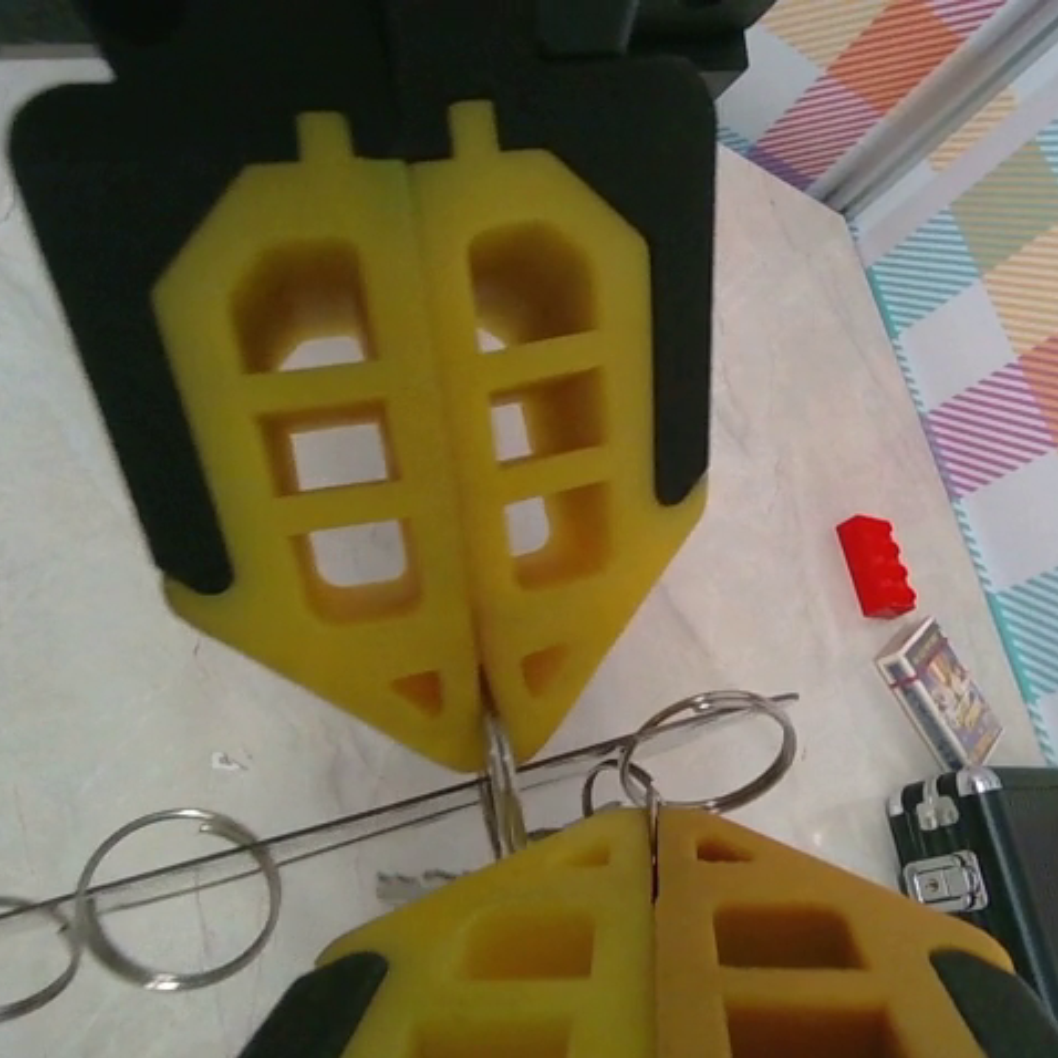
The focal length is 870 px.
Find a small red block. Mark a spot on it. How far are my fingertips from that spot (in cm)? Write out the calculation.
Where the fingertips would meet: pixel (654, 862), depth: about 9.3 cm
Small red block: pixel (868, 543), depth: about 55.3 cm
Forward = object depth - fingertip depth = 55.3 - 9.3 = 46.0 cm
Right of the fingertips: about 14.4 cm
Down from the fingertips: about -2.9 cm
Total distance = sqrt(forward^2 + right^2 + down^2) = sqrt(46.0^2 + 14.4^2 + (-2.9)^2) = 48.3 cm
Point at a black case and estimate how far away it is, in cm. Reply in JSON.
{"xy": [1056, 857], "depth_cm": 43.8}
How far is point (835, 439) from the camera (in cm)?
62.5
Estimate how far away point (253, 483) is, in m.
0.072
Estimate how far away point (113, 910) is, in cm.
24.4
